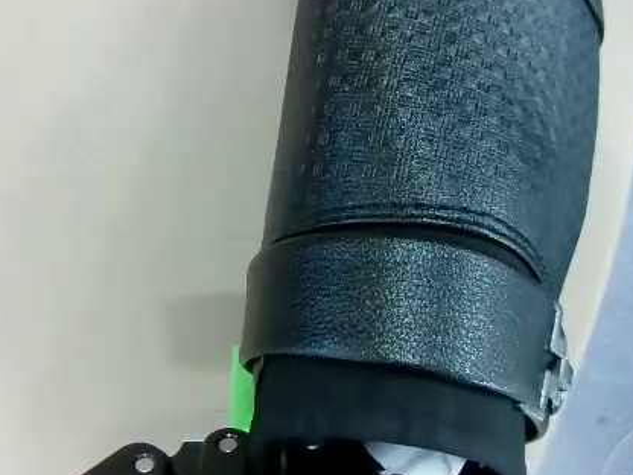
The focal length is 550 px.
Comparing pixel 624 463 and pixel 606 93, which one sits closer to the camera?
pixel 606 93

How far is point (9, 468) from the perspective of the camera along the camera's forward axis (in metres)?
0.200

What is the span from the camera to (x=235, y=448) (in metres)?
0.100

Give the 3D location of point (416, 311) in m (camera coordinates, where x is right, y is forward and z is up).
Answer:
(0.016, 0.085, -0.012)

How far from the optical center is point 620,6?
16.5 centimetres

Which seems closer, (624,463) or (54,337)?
(54,337)

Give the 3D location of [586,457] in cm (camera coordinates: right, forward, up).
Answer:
(84.1, 147.3, -67.1)

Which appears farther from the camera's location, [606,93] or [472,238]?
[606,93]

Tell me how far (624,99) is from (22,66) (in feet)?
0.676

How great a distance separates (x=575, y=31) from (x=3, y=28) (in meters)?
0.160

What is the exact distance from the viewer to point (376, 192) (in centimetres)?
9.3

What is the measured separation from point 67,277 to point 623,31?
0.701ft

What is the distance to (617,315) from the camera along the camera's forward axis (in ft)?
4.307

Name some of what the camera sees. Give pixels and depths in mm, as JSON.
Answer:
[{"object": "white paper", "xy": [410, 465], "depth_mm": 88}]

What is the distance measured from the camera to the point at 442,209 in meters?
0.090

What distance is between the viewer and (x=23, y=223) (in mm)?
166

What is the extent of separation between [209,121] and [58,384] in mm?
114

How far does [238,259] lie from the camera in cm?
17.9
